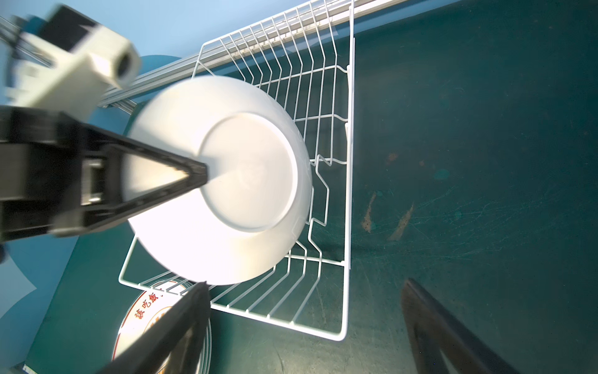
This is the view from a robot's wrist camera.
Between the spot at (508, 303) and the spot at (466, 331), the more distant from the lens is the spot at (508, 303).
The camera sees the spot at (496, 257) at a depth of 9.6 inches.
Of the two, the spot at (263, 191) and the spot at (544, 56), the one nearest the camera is the spot at (263, 191).
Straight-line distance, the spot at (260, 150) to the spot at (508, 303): 12.1 inches.
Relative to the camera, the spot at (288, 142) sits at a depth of 8.5 inches.
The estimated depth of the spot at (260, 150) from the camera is 7.9 inches.
